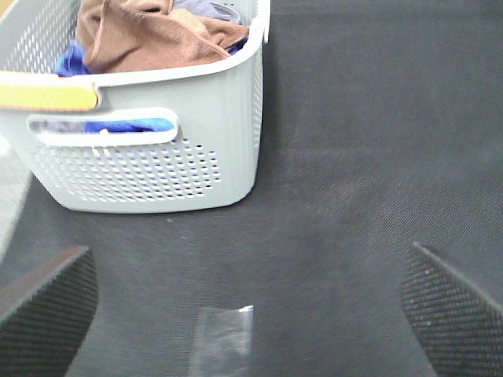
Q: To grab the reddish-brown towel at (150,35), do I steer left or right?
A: left
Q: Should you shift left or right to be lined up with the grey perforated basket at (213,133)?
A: left
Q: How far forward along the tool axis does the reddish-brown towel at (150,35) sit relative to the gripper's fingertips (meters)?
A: 0.383 m
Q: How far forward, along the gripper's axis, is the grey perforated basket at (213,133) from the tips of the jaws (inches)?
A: 8.6 in
